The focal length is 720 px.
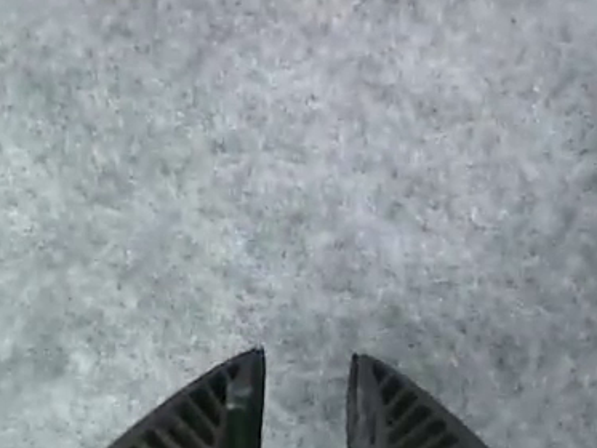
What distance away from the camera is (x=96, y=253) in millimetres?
154

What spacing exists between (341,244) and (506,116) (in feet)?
0.15

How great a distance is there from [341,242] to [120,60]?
0.06 meters

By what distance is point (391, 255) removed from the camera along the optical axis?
152mm

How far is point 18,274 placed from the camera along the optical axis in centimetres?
15.4

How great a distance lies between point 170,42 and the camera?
165 millimetres

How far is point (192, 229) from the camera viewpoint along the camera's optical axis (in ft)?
0.51

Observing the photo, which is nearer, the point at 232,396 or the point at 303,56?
the point at 232,396

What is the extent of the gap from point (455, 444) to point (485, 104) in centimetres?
8.2

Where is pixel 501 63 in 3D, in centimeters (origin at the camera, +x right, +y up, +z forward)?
(4.5, 3.6, 16.1)

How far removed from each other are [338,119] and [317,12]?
0.03 m

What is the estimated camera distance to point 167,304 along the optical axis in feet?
0.50

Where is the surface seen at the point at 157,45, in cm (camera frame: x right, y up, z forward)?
(-3.1, 3.9, 16.5)

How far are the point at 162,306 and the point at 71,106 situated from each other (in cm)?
4.9

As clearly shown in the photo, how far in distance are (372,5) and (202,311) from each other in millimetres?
78

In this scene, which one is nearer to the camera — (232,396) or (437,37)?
(232,396)

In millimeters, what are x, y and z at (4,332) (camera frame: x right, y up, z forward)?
(-60, -22, 151)

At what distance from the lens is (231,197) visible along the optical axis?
15.6 centimetres

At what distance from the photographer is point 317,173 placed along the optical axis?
0.514 ft

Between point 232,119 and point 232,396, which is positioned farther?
point 232,119

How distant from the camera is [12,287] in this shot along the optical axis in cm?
15.3
